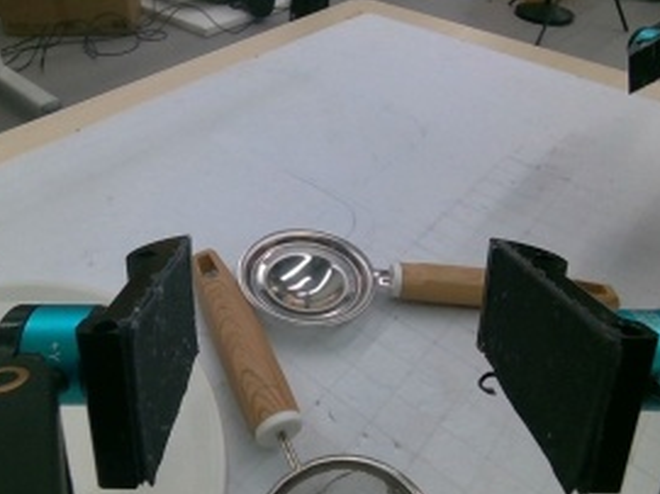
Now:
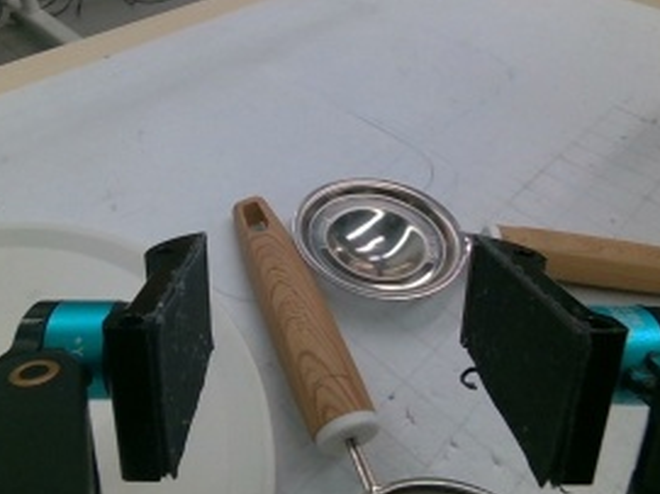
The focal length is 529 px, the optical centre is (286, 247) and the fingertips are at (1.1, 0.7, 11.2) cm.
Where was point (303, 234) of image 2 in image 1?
[246, 278]
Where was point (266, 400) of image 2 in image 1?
[219, 414]
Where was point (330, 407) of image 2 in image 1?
[263, 410]
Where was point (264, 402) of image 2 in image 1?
[217, 417]
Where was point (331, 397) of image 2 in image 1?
[265, 402]
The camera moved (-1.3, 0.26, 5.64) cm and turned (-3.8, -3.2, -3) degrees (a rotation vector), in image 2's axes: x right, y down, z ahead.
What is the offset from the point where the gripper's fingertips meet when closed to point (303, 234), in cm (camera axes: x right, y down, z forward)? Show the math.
Same point in image 1: (246, 278)
Lens distortion: small
Without the rotation = (246, 278) rotated by (3.8, 3.2, 3) degrees = (275, 241)
Disparity in x = 275 - 303 = -28 px
Pixels from centre = 275 - 286 = -11 px
Depth = (focal length · move right - pixels from centre · move ahead) / disparity = (529 · (-1.3) - (-11) · 5.64) / (-28) = (-687.7 - (-62.04)) / (-28) = -625.66 / (-28) = 22.3 cm
Right of the camera = (x - centre x) · depth / focal length = (303 - 286) · 22.3 / 529 = 0.7 cm
Down from the camera = (y - centre y) · depth / focal length = (234 - 247) · 22.3 / 529 = -0.5 cm
From the fingertips = (right, down, depth) - fingertips = (0.7, -0.5, 22.3) - (1.1, 0.7, 11.2) = (-0.4, -1.2, 11.1) cm
Between the fingers? no
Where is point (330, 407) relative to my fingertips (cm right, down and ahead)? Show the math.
Same point in image 1: (263, 410)
Lens distortion: small
Without the rotation = (263, 410) rotated by (3.8, 3.2, 3) degrees = (285, 372)
Disparity in x = 285 - 330 = -45 px
Pixels from centre = 285 - 286 = -1 px
Depth = (focal length · move right - pixels from centre · move ahead) / disparity = (529 · (-1.3) - (-1) · 5.64) / (-45) = (-687.7 - (-5.64)) / (-45) = -682.06 / (-45) = 15.2 cm
Right of the camera = (x - centre x) · depth / focal length = (330 - 286) · 15.2 / 529 = 1.3 cm
Down from the camera = (y - centre y) · depth / focal length = (407 - 247) · 15.2 / 529 = 4.6 cm
From the fingertips = (right, down, depth) - fingertips = (1.3, 4.6, 15.2) - (1.1, 0.7, 11.2) = (0.2, 3.9, 4.0) cm
Between the fingers? no
